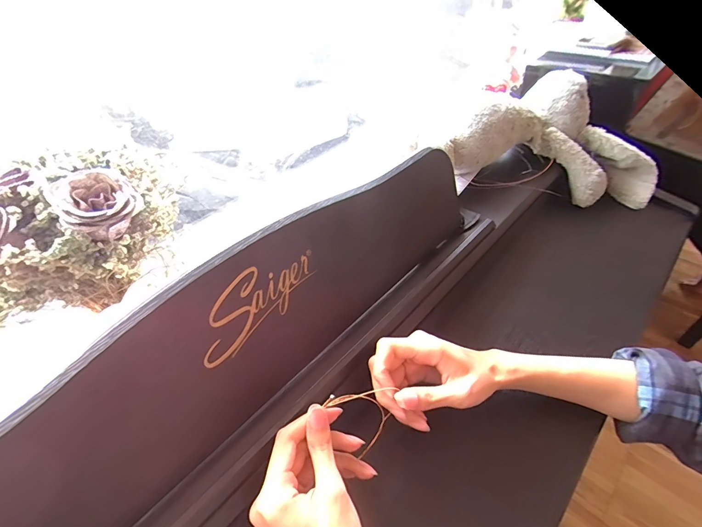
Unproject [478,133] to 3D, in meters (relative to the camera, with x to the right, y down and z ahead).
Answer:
(0.185, -0.189, 0.507)

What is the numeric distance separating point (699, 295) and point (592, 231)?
1.117 m

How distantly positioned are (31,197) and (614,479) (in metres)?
1.332

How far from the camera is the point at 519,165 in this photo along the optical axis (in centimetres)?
57.7

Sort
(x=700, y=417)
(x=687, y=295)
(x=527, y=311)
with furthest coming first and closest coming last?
(x=687, y=295)
(x=527, y=311)
(x=700, y=417)

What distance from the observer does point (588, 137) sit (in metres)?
0.580

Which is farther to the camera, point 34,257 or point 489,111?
point 489,111

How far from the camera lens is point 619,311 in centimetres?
61.0

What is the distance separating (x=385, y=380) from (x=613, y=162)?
576 mm

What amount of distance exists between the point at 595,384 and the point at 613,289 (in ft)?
1.166

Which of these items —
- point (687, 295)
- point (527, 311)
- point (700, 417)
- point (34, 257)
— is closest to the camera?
point (34, 257)

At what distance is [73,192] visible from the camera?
1.017 feet

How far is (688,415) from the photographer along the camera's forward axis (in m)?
0.330

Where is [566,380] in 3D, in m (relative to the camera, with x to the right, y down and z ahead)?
(0.212, 0.114, 0.341)

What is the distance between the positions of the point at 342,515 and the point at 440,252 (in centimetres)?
31.6

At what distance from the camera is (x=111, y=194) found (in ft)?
1.061

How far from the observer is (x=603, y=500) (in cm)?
90.7

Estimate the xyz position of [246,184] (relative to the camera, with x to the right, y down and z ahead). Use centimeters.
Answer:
(-50.8, -38.1, 168.0)

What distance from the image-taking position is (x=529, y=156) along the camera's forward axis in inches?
23.32

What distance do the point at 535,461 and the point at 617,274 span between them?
413mm

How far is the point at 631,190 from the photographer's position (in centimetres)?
59.2

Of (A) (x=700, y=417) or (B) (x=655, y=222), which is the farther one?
(B) (x=655, y=222)

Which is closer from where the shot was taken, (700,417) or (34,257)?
(34,257)
